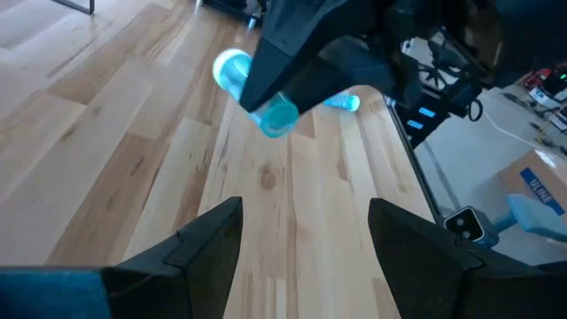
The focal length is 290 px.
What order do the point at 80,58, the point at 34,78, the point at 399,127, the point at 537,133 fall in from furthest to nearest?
the point at 537,133 > the point at 399,127 > the point at 80,58 > the point at 34,78

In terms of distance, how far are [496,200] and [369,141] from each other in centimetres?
260.1

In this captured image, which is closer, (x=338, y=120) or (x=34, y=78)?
(x=34, y=78)

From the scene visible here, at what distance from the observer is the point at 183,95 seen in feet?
1.172

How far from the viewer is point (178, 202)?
0.259m

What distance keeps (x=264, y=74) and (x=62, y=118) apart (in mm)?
231

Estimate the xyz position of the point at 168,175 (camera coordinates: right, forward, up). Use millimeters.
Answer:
(-111, 273, -13)

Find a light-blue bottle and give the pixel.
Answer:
(279, 116)

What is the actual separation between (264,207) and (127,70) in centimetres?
23.7

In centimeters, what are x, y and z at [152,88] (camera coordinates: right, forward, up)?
(-15.9, 34.2, 8.8)

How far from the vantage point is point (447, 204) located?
207.2 cm

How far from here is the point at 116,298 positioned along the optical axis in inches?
1.41

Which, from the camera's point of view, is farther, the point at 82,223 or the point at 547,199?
the point at 547,199

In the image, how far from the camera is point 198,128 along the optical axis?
330 millimetres

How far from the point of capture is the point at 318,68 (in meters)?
0.176

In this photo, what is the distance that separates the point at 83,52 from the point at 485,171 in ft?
10.628

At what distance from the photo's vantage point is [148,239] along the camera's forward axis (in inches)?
8.92

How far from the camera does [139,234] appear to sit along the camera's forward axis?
0.744ft
